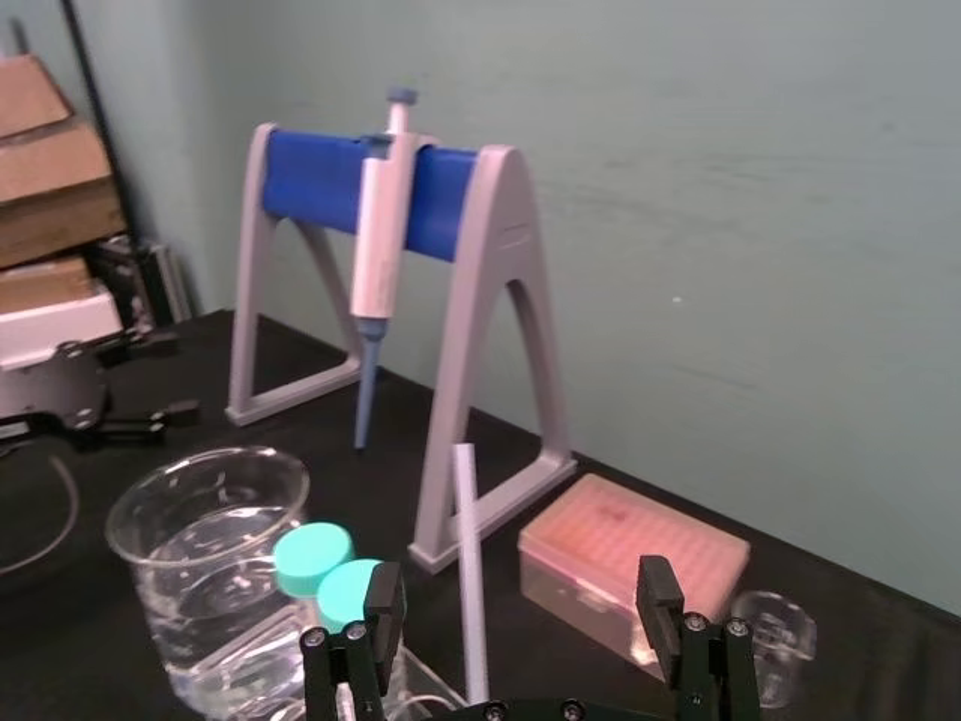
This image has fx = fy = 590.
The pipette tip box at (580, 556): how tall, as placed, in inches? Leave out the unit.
2.2
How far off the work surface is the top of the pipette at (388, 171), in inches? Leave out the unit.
11.3
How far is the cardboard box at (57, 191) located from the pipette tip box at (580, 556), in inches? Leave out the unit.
69.0
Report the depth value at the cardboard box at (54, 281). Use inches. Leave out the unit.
60.3
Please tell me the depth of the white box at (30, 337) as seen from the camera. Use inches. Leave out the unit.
59.5
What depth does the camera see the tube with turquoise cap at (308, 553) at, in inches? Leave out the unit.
10.2
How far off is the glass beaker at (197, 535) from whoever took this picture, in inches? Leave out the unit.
13.0
